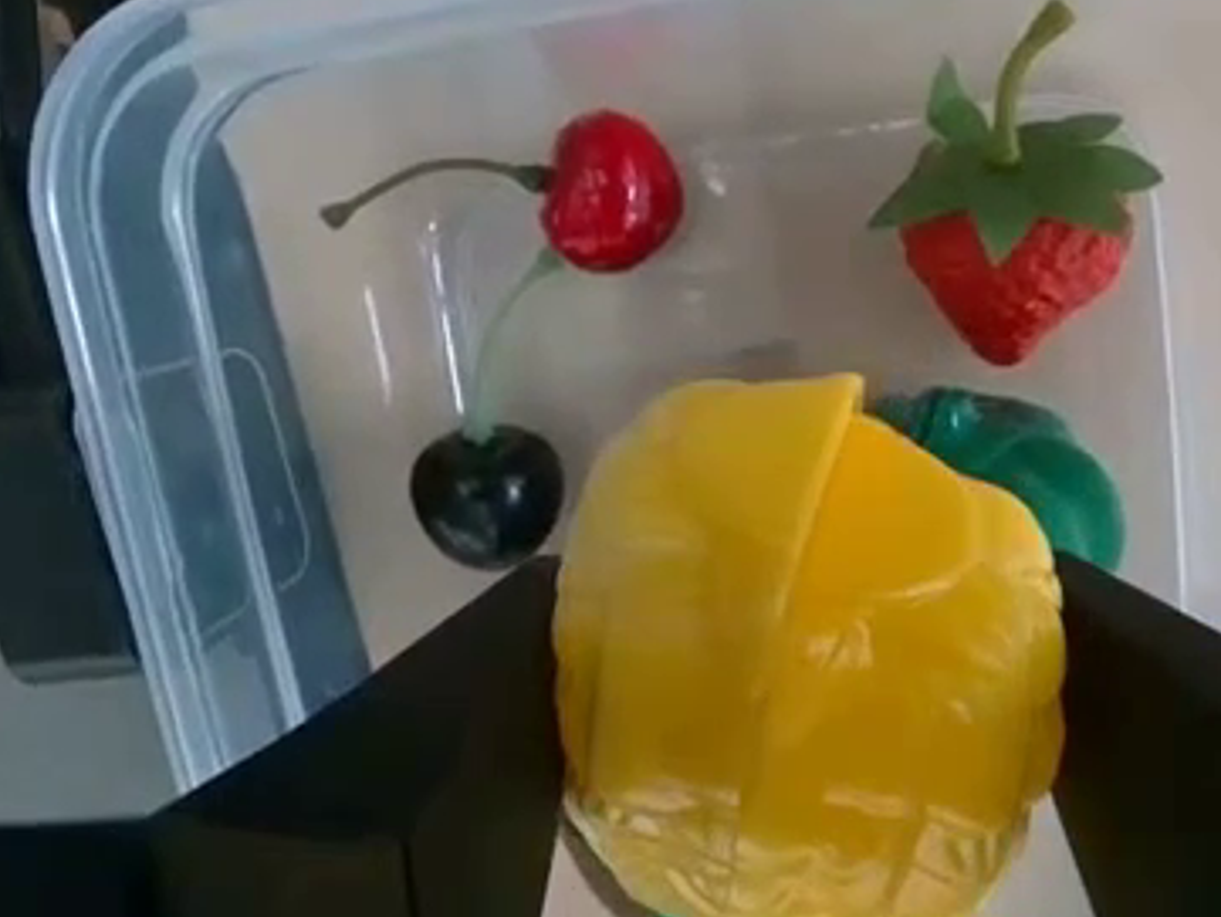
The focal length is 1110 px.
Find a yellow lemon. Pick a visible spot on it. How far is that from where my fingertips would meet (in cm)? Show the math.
Where the fingertips would meet: at (815, 602), depth: about 10.9 cm
Yellow lemon: at (810, 597), depth: about 8.1 cm
Ahead = object depth - fingertip depth = 8.1 - 10.9 = -2.8 cm
Right of the fingertips: about -0.3 cm
Down from the fingertips: about -0.5 cm
Straight-line distance = sqrt(ahead^2 + right^2 + down^2) = sqrt((-2.8)^2 + (-0.3)^2 + (-0.5)^2) = 2.9 cm
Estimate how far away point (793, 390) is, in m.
0.10
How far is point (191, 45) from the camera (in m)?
0.13
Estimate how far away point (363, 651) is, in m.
0.21
